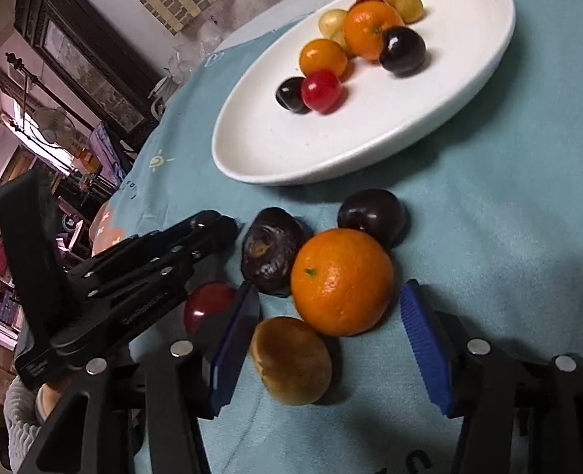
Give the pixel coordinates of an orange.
<371, 30>
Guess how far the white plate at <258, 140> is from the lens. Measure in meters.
0.248 m.
